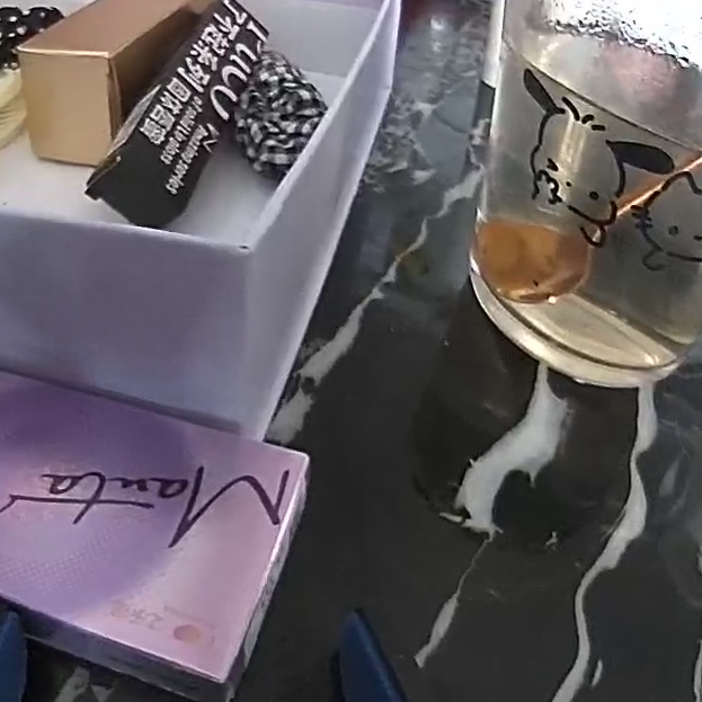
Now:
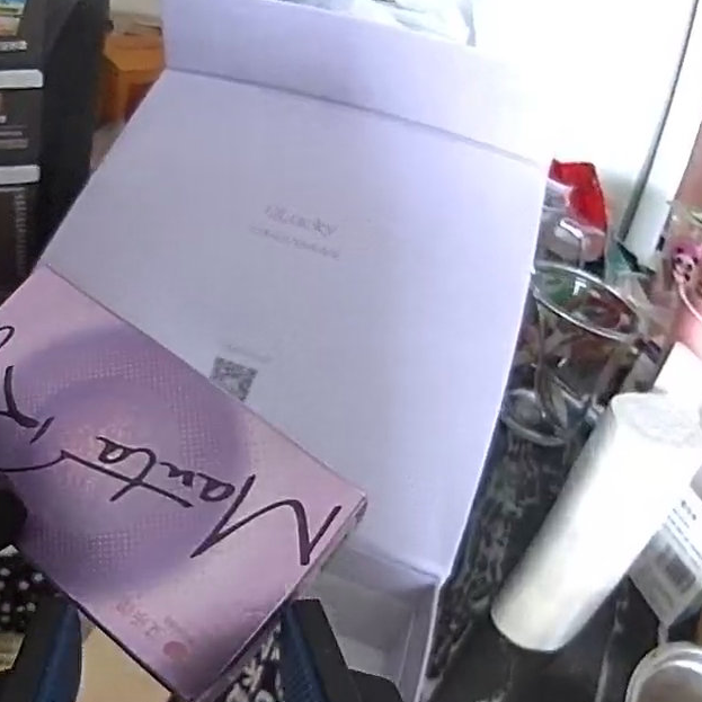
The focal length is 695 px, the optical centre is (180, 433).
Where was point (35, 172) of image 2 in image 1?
out of view
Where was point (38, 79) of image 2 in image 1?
out of view
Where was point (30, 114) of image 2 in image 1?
out of view
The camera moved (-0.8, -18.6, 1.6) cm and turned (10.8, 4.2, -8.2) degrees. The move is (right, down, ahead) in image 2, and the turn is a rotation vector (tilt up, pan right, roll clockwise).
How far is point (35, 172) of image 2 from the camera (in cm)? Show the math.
In image 1: out of view, so can't triangulate
Depth by eye ≈ 32.2 cm
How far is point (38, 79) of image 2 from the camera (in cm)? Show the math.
In image 1: out of view, so can't triangulate
Depth by eye ≈ 29.7 cm
